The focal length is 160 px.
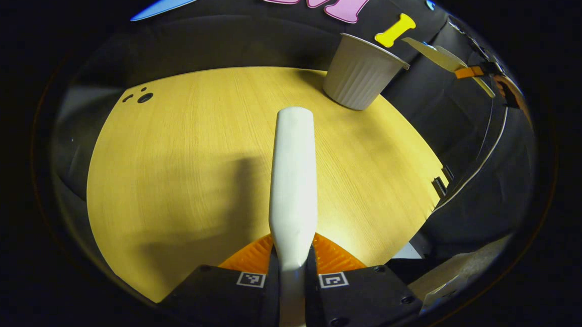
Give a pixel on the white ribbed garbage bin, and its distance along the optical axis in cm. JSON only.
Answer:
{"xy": [360, 73], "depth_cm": 35.0}

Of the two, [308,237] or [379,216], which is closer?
[308,237]

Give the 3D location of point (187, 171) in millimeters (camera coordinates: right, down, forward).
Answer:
(-180, 16, 238)

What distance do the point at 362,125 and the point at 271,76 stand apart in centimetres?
35.7

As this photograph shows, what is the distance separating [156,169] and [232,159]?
0.510ft

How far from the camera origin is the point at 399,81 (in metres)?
0.680

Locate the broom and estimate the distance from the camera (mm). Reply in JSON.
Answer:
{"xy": [293, 177], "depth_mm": 122}

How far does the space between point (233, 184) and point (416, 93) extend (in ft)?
3.390

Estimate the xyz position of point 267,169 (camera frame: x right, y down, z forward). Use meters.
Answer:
(-0.042, 0.011, 0.283)

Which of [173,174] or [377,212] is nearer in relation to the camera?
[173,174]

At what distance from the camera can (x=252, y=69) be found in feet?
1.570

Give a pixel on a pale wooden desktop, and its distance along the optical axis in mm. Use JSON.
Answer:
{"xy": [180, 167], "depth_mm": 238}

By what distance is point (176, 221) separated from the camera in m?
0.190

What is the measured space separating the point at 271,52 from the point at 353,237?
0.646m

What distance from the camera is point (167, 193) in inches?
8.17

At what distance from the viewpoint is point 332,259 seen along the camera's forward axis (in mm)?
95

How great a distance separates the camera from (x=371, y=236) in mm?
255

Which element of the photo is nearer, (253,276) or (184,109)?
(253,276)

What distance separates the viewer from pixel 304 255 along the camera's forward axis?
3.89 inches

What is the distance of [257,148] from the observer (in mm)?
301
